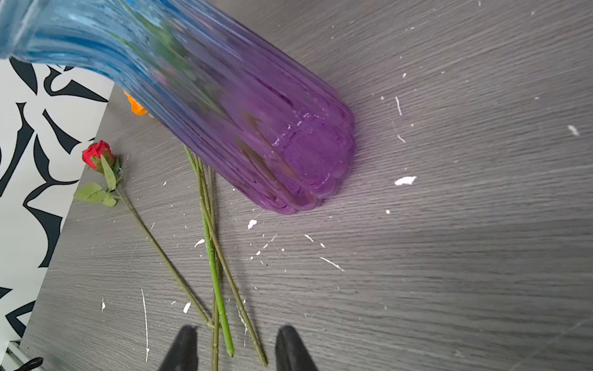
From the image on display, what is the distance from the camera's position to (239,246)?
29.5 cm

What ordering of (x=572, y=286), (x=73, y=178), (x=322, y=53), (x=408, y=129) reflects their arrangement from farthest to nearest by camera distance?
(x=73, y=178)
(x=322, y=53)
(x=408, y=129)
(x=572, y=286)

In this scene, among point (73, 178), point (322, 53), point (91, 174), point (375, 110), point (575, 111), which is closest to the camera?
point (575, 111)

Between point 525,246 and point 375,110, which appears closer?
point 525,246

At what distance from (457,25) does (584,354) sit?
0.632ft

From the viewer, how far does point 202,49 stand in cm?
15.5

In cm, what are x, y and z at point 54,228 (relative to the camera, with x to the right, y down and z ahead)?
(-58.3, 9.9, 67.3)

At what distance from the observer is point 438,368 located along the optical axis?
0.604ft

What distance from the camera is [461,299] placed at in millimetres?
189

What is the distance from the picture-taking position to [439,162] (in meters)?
0.218

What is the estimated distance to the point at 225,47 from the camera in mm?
164

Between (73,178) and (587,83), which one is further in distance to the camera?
(73,178)

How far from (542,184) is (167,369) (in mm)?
195

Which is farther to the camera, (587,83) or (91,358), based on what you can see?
(91,358)

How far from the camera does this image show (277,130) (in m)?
0.194

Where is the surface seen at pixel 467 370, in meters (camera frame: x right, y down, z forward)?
(0.081, 0.083, 0.178)

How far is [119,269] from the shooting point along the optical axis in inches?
16.32

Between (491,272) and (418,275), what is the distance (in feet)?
0.114

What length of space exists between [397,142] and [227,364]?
8.21 inches

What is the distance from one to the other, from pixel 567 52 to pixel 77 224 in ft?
2.364

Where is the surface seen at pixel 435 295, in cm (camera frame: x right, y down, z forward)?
(7.4, 5.6, 19.5)

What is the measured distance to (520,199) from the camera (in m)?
0.189

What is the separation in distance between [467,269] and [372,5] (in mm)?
227
